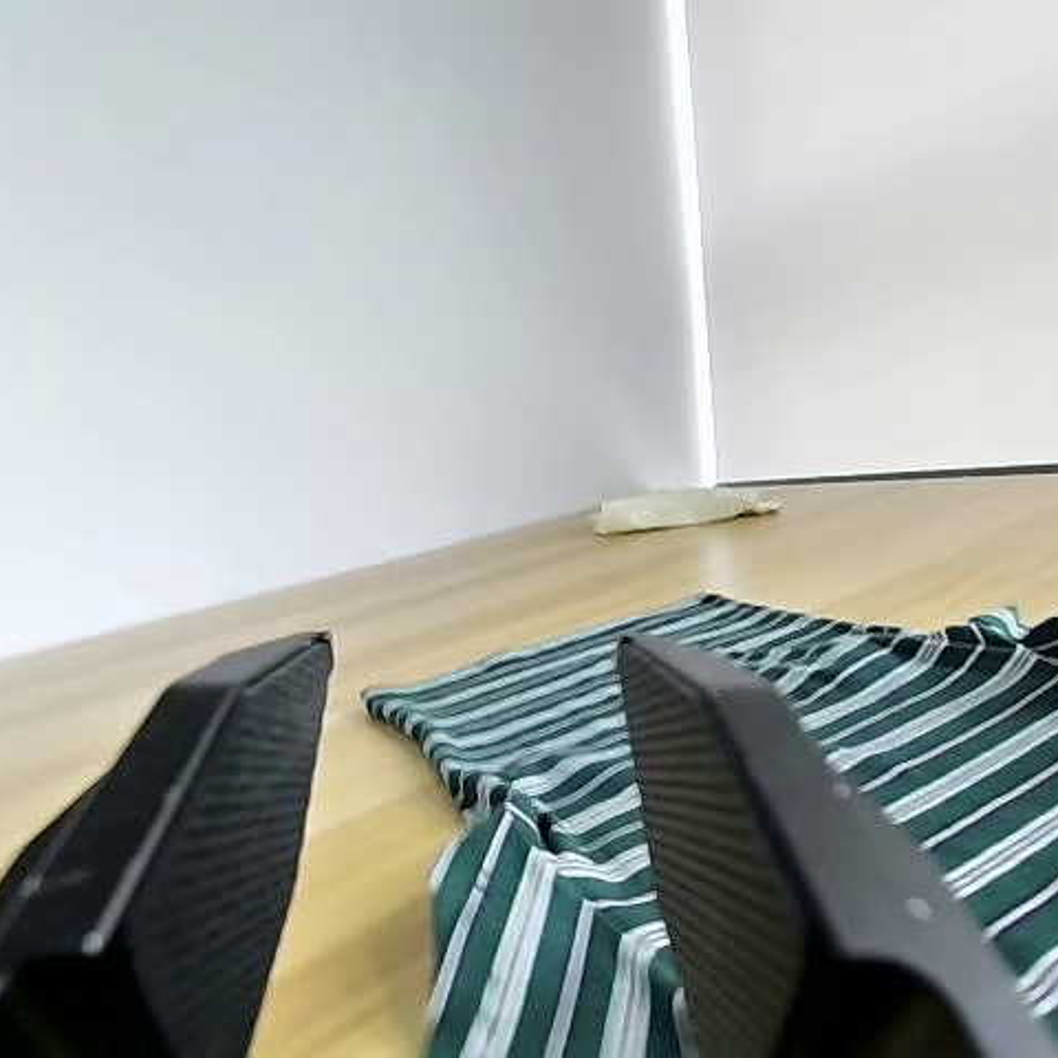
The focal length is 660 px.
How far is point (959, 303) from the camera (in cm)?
80.8
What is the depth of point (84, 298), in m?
0.583
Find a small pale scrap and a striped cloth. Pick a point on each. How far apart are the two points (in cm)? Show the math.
Small pale scrap: at (682, 510), depth ≈ 81.1 cm
Striped cloth: at (955, 768), depth ≈ 24.6 cm
Offset in the image plane ≈ 17.2 cm
Depth offset = 81.1 − 24.6 = 56.5 cm
Total distance = √(offset in the image plane² + depth offset²) = √(17.2² + 56.5²) = 59.1 cm
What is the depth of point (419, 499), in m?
0.803
